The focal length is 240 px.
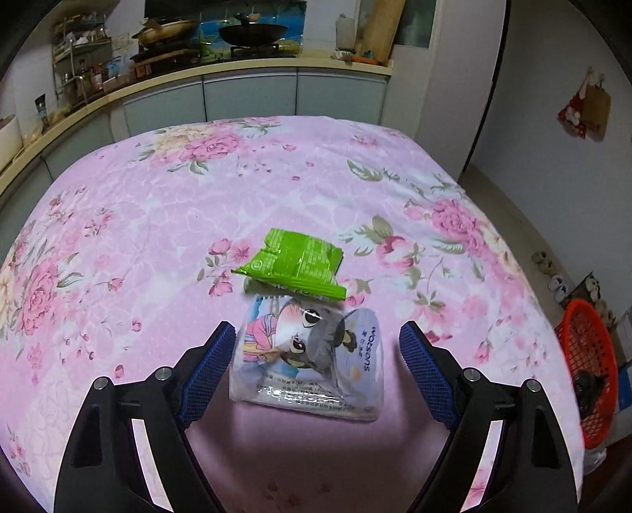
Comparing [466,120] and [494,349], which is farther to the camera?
[466,120]

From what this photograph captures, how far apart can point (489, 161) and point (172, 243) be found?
7.981 feet

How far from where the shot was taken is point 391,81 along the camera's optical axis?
2.522 feet

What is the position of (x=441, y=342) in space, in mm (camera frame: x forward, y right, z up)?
(127, 75, -48)

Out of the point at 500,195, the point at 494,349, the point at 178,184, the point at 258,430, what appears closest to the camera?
the point at 258,430

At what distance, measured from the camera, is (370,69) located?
732mm

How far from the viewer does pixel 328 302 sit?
0.464 feet

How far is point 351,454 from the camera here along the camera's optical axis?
0.291ft

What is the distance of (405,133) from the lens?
2.597 ft

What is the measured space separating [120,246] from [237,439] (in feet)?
0.56

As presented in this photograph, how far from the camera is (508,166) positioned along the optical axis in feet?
4.78

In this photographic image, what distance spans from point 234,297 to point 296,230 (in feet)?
0.22

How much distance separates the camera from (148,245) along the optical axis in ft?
0.52

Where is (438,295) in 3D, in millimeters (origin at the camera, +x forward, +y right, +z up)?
(147, 82, -22)

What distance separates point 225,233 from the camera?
172 mm

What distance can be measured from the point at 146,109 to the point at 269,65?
1.700 ft

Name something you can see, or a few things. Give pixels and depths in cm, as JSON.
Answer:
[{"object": "cat-print packet", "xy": [312, 355], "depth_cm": 9.3}, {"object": "floral cloth", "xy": [138, 205], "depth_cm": 18.6}, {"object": "green wrapper", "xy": [294, 264], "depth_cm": 12.7}]

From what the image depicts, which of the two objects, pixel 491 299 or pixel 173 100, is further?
pixel 173 100
